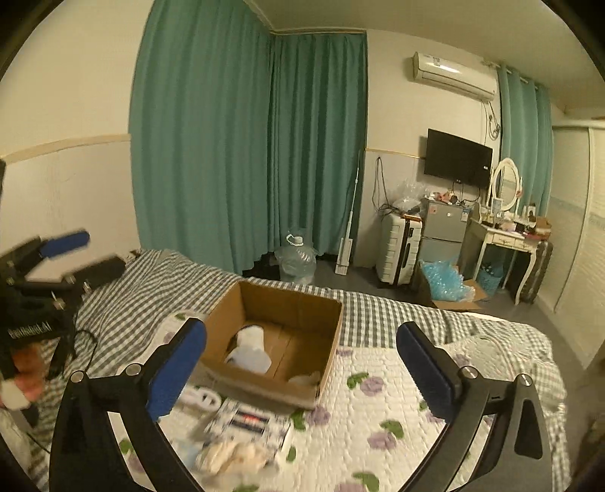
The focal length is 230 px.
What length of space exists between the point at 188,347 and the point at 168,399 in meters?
0.03

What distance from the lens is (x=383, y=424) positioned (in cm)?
29.4

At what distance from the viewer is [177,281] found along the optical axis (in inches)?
24.26

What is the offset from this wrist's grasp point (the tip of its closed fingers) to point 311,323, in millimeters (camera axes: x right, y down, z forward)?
(21, 106, 338)

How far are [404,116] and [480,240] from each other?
1292 millimetres

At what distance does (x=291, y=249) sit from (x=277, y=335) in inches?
48.83

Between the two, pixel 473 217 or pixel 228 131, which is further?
pixel 473 217

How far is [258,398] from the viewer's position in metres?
0.35

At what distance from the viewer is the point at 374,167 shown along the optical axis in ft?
6.38

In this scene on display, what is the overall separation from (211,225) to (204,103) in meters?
0.77

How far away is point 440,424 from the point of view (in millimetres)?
265

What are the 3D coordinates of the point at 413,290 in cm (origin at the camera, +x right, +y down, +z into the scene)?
(94.6, 31.3, 179.0)

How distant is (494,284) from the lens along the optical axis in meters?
1.56

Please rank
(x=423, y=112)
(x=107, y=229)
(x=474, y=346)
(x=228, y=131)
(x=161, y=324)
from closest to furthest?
(x=474, y=346)
(x=161, y=324)
(x=107, y=229)
(x=228, y=131)
(x=423, y=112)

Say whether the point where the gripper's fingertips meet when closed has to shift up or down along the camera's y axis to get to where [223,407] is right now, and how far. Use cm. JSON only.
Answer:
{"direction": "down", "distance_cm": 20.1}

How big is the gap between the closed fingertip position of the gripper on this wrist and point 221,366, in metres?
0.26

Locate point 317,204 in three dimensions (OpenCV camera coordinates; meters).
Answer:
(0.162, -0.473, 2.236)

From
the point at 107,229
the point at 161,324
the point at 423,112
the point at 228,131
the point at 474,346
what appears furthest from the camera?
the point at 423,112

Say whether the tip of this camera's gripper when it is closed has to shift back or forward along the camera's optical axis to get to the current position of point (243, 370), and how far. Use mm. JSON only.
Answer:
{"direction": "forward", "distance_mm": 167}

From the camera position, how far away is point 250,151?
173.4 cm

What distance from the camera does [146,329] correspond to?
0.43 meters

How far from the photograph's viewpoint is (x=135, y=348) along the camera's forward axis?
380 millimetres

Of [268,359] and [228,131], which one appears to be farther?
[228,131]

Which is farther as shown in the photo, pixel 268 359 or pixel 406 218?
pixel 406 218

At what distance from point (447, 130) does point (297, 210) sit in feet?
5.54

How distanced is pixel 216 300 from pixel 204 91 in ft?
3.92

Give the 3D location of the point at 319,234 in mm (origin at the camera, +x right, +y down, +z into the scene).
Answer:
(185, -187, 2319)
